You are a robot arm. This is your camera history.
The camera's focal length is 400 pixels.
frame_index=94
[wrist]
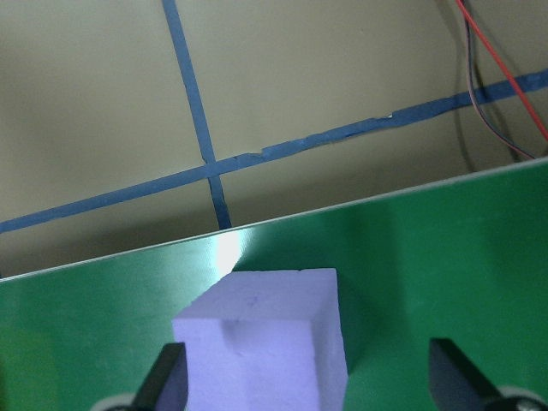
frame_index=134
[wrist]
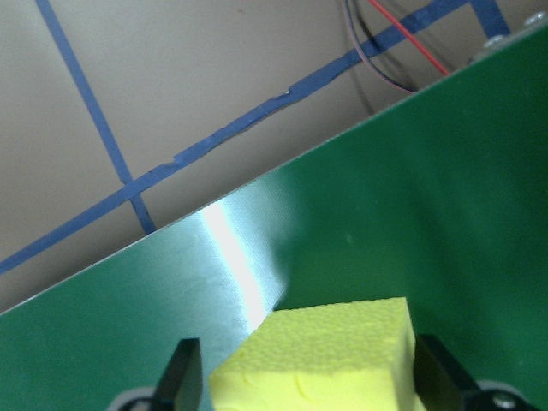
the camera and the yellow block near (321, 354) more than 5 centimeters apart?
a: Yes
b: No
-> a: Yes
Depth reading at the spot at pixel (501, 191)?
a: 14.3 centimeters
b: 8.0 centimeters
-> a: 14.3 centimeters
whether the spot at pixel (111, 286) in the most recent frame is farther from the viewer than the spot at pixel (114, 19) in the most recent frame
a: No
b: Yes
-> a: No
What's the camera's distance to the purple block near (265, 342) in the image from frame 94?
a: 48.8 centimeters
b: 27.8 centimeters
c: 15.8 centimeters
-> c: 15.8 centimeters
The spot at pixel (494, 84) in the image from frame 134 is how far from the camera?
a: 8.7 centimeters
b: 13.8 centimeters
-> b: 13.8 centimeters
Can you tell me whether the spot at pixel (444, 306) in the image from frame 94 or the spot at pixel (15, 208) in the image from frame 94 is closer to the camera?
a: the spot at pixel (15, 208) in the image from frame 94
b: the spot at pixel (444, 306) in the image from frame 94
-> b: the spot at pixel (444, 306) in the image from frame 94
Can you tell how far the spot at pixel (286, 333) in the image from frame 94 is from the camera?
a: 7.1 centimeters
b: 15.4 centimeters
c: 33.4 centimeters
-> b: 15.4 centimeters
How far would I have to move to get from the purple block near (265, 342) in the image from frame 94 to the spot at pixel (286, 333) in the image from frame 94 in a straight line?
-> 1.0 centimeters.
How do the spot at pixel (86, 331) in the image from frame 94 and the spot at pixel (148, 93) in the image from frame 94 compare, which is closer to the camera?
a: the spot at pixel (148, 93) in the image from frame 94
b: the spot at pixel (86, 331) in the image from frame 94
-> b: the spot at pixel (86, 331) in the image from frame 94
